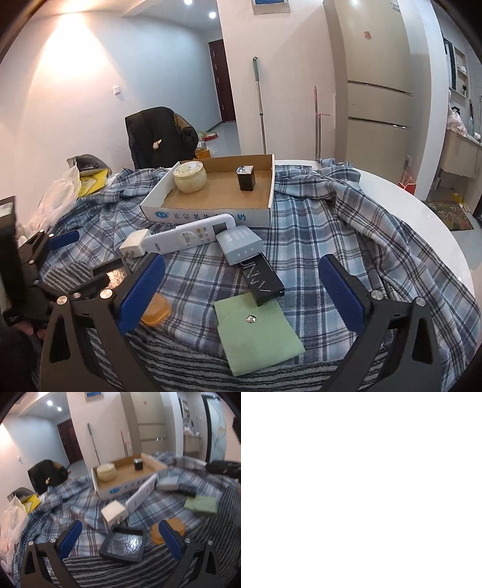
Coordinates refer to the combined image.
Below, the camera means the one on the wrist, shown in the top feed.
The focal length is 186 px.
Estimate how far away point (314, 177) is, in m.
0.336
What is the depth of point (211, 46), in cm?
320.7
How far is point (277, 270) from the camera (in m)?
0.224
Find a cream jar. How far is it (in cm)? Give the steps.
Pixel: (190, 176)
Opposite edges: (174, 181), (206, 173)
Span in pixels = √((206 − 174)² + (181 − 173)²) = 33 px
True span ≈ 7.2 cm
Depth = focal length × true span / span in pixels = 186 × 7.2 / 33 = 40.6 cm
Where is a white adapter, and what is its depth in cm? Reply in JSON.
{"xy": [134, 240], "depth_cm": 26.7}
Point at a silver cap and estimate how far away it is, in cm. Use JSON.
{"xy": [244, 170], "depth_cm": 35.7}
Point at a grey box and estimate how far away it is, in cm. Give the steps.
Pixel: (239, 241)
Opposite edges: (222, 251), (256, 235)
Span in pixels = √((256 − 222)² + (251 − 235)²) = 38 px
True span ≈ 4.8 cm
Depth = focal length × true span / span in pixels = 186 × 4.8 / 38 = 23.5 cm
